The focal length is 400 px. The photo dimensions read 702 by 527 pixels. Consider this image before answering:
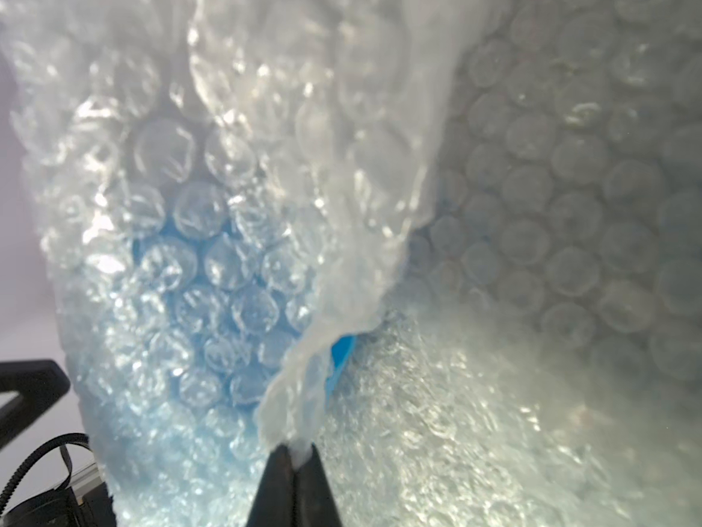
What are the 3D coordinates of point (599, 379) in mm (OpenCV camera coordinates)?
(55, 24, 103)

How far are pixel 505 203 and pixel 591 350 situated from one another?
36 mm

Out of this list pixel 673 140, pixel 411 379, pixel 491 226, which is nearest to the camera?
pixel 673 140

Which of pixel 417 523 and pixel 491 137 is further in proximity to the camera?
pixel 417 523

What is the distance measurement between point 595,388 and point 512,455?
0.031m

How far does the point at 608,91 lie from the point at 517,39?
0.066 ft

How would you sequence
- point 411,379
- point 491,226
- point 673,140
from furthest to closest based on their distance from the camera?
point 411,379 → point 491,226 → point 673,140

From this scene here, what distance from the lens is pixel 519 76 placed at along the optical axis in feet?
0.304

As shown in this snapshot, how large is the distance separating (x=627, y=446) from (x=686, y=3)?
0.084 meters

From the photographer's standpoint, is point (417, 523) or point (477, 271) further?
point (417, 523)

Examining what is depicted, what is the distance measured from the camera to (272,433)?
0.310ft

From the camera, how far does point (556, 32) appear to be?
8.7cm

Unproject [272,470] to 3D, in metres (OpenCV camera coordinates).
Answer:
(-0.016, 0.039, 0.083)

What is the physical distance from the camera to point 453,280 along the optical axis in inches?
4.61

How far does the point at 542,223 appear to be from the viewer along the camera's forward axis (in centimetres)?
10.0

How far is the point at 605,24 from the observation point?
8.3 cm

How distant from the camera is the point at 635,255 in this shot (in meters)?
0.092

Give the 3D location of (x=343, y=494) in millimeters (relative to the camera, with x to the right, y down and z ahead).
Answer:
(-4, 78, 154)

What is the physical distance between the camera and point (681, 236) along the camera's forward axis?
0.086m

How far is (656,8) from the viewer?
0.257ft

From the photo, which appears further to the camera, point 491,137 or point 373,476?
point 373,476

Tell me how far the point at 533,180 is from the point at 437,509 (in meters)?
0.101
